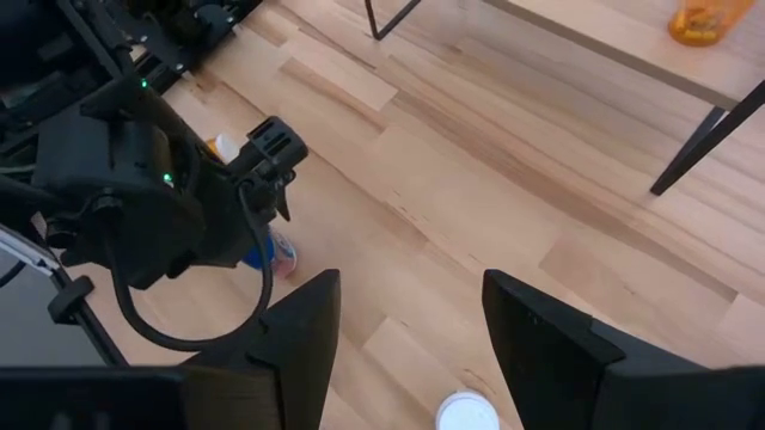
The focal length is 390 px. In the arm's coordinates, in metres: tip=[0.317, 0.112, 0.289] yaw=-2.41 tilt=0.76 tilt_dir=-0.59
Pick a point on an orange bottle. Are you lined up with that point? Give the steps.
Orange bottle: pixel (695, 30)
Spot straight below the gripper: (458, 343)
Gap right in the picture: about 0.193 m
Gap up in the picture: about 0.211 m
Picture right, in the arm's axes = (cos(yaw), sin(yaw)) = (cos(-2.41), sin(-2.41)) = (-0.744, -0.668)
Picture up, in the arm's axes = (-sin(yaw), cos(yaw)) = (0.668, -0.744)
Move = gap right * picture right + gap up * picture up = 0.193 * (-0.744, -0.668) + 0.211 * (0.668, -0.744) = (-0.003, -0.286) m
New position = tip + move = (0.317, 0.112) + (-0.003, -0.286) = (0.314, -0.174) m
Length of the move = sqrt((-0.003)^2 + (-0.286)^2) = 0.286 m
Lined up (within 0.02 m)? 0.286 >= 0.02, so no
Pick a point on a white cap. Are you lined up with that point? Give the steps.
White cap: pixel (466, 411)
Spot straight below the gripper: (458, 343)
Gap right in the picture: about 0.006 m
Gap up in the picture: about -0.053 m
Picture right, in the arm's axes = (cos(yaw), sin(yaw)) = (cos(-2.41), sin(-2.41)) = (-0.744, -0.668)
Picture up, in the arm's axes = (-sin(yaw), cos(yaw)) = (0.668, -0.744)
Move = gap right * picture right + gap up * picture up = 0.006 * (-0.744, -0.668) + (-0.053) * (0.668, -0.744) = (-0.040, 0.035) m
New position = tip + move = (0.317, 0.112) + (-0.040, 0.035) = (0.277, 0.147) m
Length of the move = sqrt((-0.040)^2 + 0.035^2) = 0.053 m
Lined up (within 0.02 m)? 0.053 >= 0.02, so no
